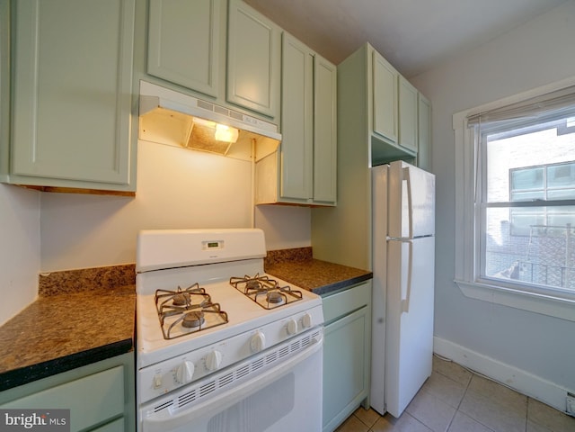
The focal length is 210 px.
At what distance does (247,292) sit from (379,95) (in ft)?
5.31

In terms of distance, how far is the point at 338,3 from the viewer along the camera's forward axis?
4.71ft

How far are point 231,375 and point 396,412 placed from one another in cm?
127

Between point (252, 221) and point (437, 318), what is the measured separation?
204 cm

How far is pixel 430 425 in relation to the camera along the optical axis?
1324 mm

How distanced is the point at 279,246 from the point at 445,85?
2177 mm

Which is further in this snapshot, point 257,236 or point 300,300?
point 257,236

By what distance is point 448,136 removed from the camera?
1992mm

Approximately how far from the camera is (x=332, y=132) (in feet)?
5.50

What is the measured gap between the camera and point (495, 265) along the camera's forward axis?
5.83 ft

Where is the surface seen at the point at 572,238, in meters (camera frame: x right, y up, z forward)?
(1.95, -0.16, 1.44)

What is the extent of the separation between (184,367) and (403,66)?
2.80 m

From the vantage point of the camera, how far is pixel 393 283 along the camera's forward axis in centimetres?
136

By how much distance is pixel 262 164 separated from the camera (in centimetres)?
153

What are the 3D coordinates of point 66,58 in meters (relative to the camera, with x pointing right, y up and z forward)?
(-0.83, 0.59, 0.79)

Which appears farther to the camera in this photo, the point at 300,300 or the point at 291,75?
the point at 291,75

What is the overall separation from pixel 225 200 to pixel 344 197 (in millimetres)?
893

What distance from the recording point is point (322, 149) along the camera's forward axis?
161cm

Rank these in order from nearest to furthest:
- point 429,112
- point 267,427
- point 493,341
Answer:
point 267,427
point 493,341
point 429,112

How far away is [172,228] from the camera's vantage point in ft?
4.27

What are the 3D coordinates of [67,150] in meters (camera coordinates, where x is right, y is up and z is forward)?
(-0.83, 0.25, 0.80)

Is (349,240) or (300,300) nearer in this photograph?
(300,300)

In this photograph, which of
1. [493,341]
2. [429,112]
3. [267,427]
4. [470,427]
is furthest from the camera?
[429,112]
